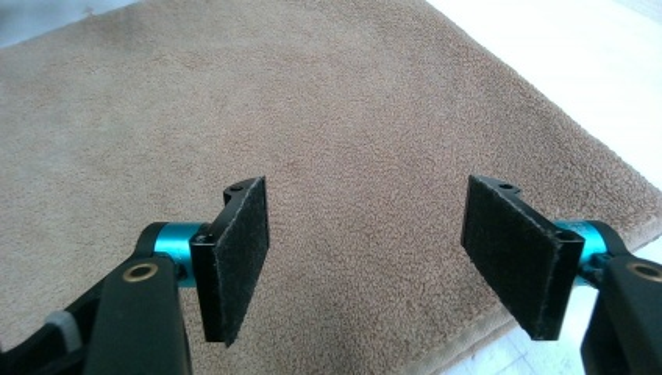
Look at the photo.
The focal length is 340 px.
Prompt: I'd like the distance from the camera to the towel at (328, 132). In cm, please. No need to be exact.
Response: 22

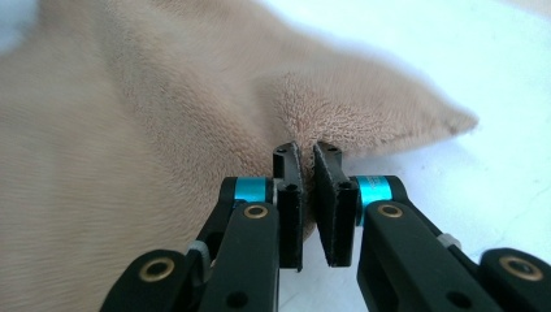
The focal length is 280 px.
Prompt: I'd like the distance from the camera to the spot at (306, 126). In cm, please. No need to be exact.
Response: 15

